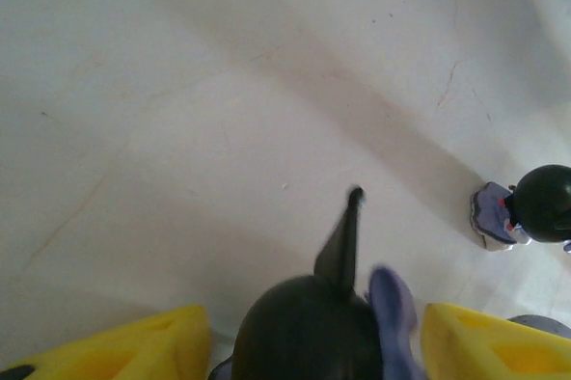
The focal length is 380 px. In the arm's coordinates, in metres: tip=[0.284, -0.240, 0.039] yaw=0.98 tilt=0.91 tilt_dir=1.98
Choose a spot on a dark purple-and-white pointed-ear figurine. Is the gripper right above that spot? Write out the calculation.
Dark purple-and-white pointed-ear figurine: at (318, 343)
Going straight down, the gripper lands at: (315, 323)
Offset right in the picture ≈ -0.015 m
Offset up in the picture ≈ -0.001 m
Picture right, in the arm's axes = (cos(yaw), sin(yaw)) = (cos(0.98), sin(0.98)) = (0.557, 0.830)
Picture up, in the arm's axes = (-sin(yaw), cos(yaw)) = (-0.830, 0.557)
Move = offset right · picture right + offset up · picture up = -0.015 · (0.557, 0.830) + (-0.001) · (-0.830, 0.557) = (-0.008, -0.013) m
Goal = tip + move = (0.284, -0.240) + (-0.008, -0.013) = (0.276, -0.253) m
Length of the move = √((-0.008)² + (-0.013)²) = 0.015 m
Lined up (within 0.02 m)? 0.015 < 0.02, so yes
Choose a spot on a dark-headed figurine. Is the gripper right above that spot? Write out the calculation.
Dark-headed figurine: at (555, 207)
Going straight down, the gripper lands at: (315, 323)
Offset right in the picture ≈ 0.104 m
Offset up in the picture ≈ 0.039 m
Picture right, in the arm's axes = (cos(yaw), sin(yaw)) = (cos(0.98), sin(0.98)) = (0.557, 0.830)
Picture up, in the arm's axes = (-sin(yaw), cos(yaw)) = (-0.830, 0.557)
Move = offset right · picture right + offset up · picture up = 0.104 · (0.557, 0.830) + 0.039 · (-0.830, 0.557) = (0.026, 0.108) m
Goal = tip + move = (0.284, -0.240) + (0.026, 0.108) = (0.310, -0.132) m
Length of the move = √(0.026² + 0.108²) = 0.111 m
Lined up (within 0.02 m)? 0.111 ≥ 0.02, so no
